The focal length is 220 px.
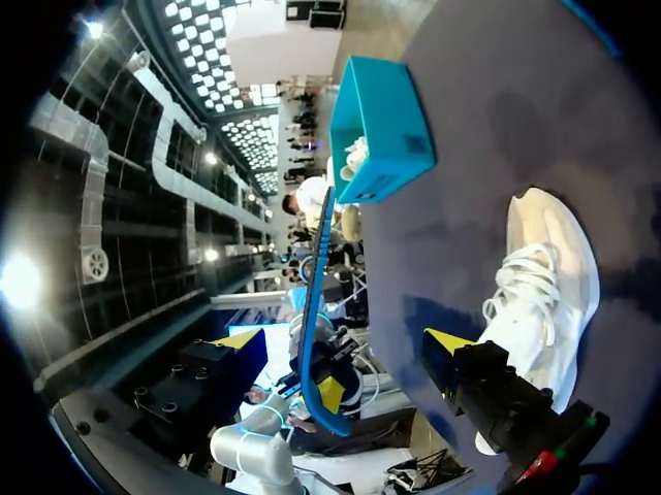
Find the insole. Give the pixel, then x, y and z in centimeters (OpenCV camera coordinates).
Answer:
[312, 299], at (-1.9, 2.7, 12.4)

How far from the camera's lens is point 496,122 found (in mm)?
207

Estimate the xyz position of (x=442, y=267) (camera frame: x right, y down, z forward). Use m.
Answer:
(0.194, 0.028, 0.402)

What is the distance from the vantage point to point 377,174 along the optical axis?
1.425 feet

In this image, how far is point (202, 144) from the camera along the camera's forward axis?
566.2 cm

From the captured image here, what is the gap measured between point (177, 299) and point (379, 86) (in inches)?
274.70

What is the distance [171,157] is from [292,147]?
4.092 m

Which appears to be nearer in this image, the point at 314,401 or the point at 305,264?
the point at 314,401

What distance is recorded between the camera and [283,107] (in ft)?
18.393

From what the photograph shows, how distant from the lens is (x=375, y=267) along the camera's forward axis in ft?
2.674

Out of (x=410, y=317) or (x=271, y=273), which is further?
(x=271, y=273)

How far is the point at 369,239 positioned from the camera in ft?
2.810

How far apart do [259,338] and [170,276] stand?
6.753 meters

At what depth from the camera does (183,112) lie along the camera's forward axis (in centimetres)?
434.3

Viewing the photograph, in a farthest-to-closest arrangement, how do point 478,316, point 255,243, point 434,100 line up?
1. point 255,243
2. point 434,100
3. point 478,316

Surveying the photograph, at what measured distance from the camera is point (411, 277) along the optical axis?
0.539m

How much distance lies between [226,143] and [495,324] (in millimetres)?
8873

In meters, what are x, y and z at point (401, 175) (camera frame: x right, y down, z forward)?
(0.122, -0.169, 0.441)
